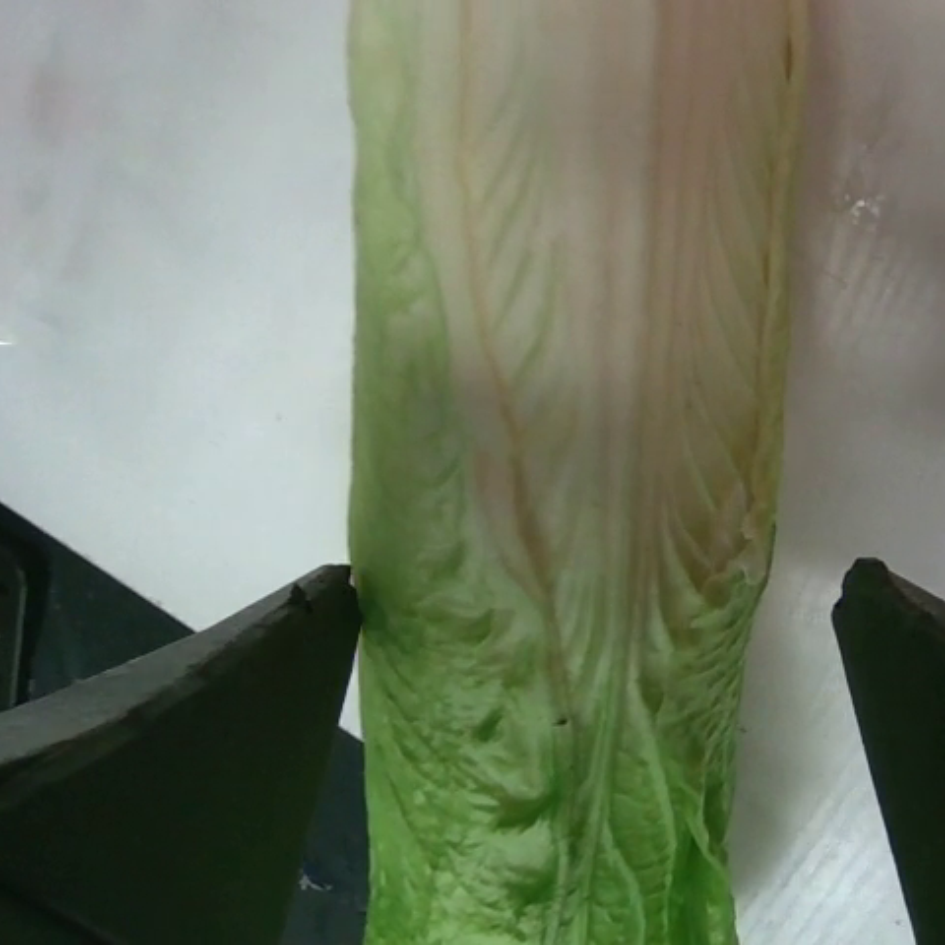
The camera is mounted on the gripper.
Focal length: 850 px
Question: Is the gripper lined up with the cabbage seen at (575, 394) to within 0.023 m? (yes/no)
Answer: No.

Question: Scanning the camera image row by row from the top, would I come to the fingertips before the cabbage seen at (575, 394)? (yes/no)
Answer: No.

